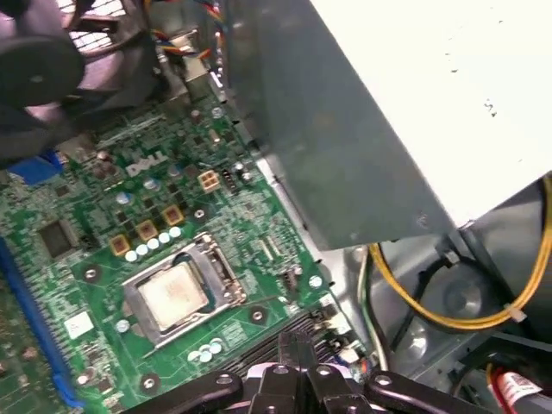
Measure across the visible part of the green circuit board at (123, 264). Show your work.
Physical span ≈ 16.0 cm
Opposite edges: (40, 306), (272, 190)
Span in the image = sqrt((272 - 40)^2 + (306 - 190)^2) = 259 px
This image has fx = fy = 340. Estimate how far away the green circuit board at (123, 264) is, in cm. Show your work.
Depth = focal length * physical span / span in the image = 340 * 16.0 / 259 = 21.0 cm
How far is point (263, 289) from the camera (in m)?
0.221
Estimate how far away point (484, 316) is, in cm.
24.5
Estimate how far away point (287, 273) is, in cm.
22.3
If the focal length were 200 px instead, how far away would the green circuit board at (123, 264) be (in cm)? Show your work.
Depth = focal length * physical span / span in the image = 200 * 16.0 / 259 = 12.4 cm
